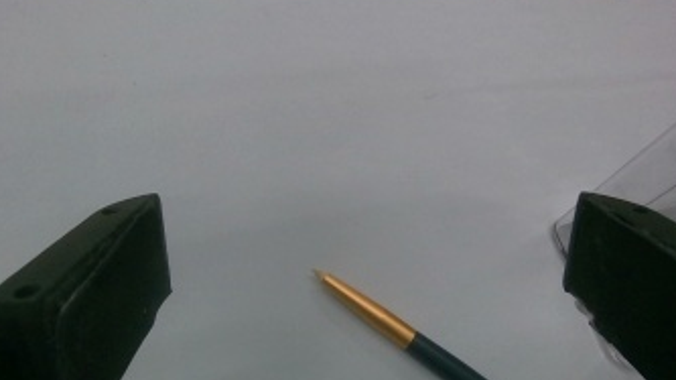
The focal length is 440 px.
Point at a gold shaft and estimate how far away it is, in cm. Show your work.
Location: (372, 311)
Opposite edges: (316, 270), (410, 341)
Span in pixels = sqrt((410 - 316)^2 + (341 - 270)^2) = 118 px
Physical span: about 3.9 cm
Distance = focal length * physical span / span in pixels = 440 * 3.9 / 118 = 14.5 cm
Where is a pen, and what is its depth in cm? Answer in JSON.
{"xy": [461, 376], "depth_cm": 14.2}
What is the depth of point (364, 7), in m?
0.241
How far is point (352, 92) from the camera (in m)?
0.206
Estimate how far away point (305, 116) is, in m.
0.195
